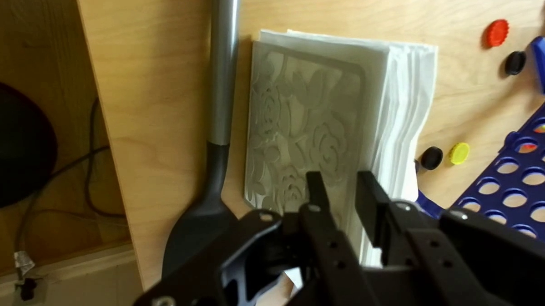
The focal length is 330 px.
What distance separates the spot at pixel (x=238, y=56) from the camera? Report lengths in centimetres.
Estimated at 29.1cm.
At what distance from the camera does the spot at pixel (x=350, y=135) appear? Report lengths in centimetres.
Close to 17.3cm.
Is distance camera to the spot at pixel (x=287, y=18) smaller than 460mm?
yes
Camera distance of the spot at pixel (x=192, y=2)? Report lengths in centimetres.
Roughly 26.0cm.
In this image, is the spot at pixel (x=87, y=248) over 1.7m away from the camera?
no
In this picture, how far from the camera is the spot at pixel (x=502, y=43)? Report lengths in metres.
Close to 0.413m.
